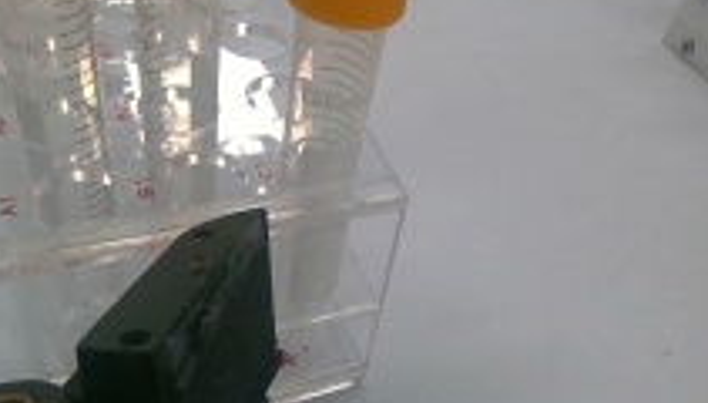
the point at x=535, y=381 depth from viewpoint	21.0 centimeters
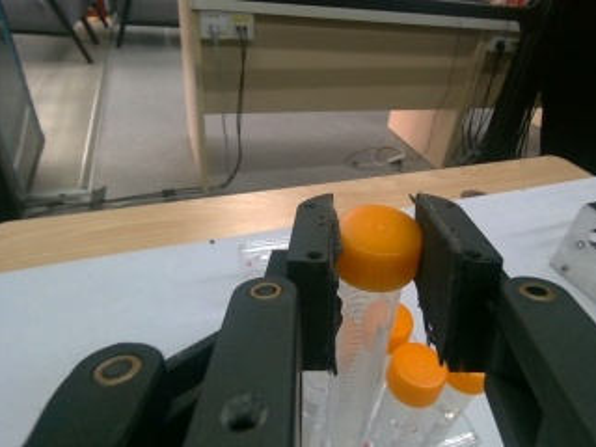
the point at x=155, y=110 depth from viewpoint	233.5 centimeters
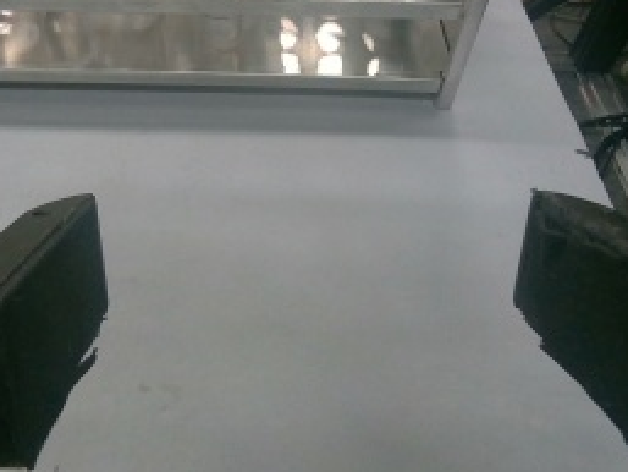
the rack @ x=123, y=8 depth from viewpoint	17.0 centimeters
